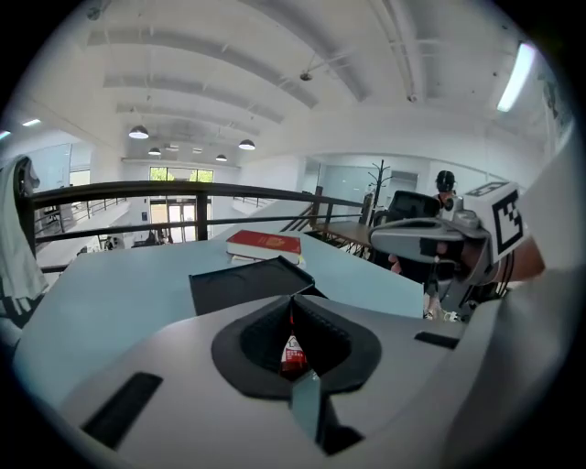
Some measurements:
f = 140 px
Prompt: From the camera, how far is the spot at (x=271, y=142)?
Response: 15.7 feet

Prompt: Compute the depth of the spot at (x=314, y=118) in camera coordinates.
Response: 11.4 feet

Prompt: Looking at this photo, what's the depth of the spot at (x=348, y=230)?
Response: 4.5 feet

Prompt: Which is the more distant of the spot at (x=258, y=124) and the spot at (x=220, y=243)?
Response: The spot at (x=258, y=124)

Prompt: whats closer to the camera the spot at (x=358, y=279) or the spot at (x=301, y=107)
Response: The spot at (x=358, y=279)

